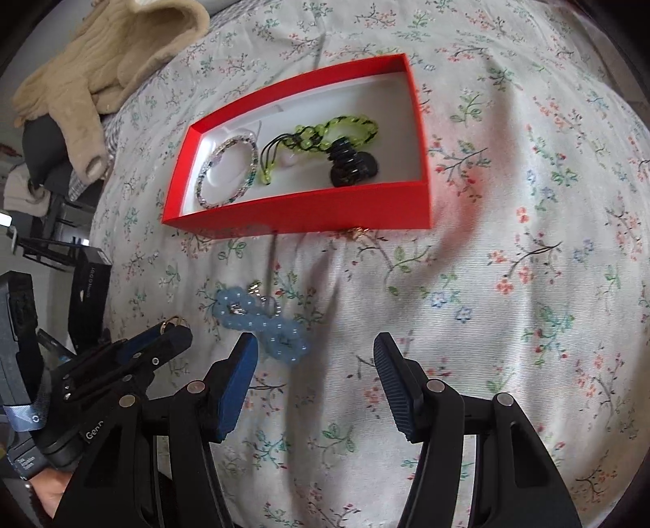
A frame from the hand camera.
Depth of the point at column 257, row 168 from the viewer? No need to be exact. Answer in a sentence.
I'd estimate 15 cm.

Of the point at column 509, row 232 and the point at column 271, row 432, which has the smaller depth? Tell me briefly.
Going with the point at column 509, row 232.

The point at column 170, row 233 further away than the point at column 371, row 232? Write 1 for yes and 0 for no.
1

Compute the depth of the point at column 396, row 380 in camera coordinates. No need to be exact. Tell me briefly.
8 cm, roughly.

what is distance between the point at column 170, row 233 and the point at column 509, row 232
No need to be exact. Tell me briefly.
Somewhere around 29 cm.

